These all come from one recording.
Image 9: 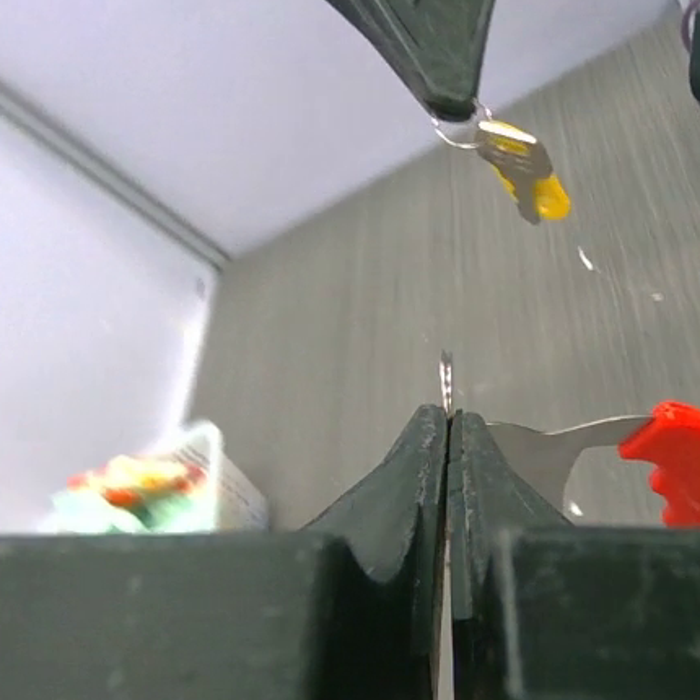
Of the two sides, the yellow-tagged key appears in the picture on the right.
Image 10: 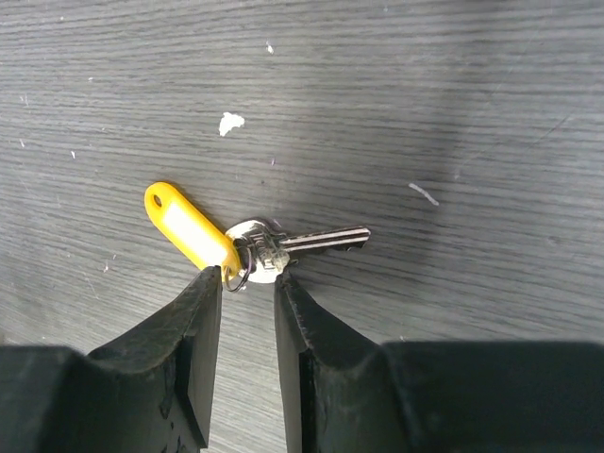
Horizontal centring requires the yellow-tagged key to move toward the right.
